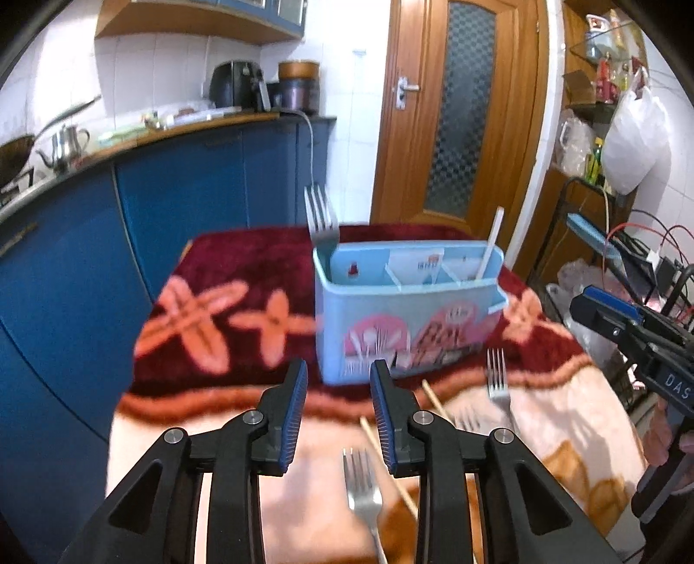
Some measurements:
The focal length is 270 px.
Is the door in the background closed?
Yes, the door is closed.
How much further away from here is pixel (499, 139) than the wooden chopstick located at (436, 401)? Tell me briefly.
By about 80.3 centimetres.
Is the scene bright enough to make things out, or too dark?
It's bright enough, and things are easy to make out.
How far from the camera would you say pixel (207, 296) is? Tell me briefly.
About 30.6 centimetres.
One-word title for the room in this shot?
Kitchen
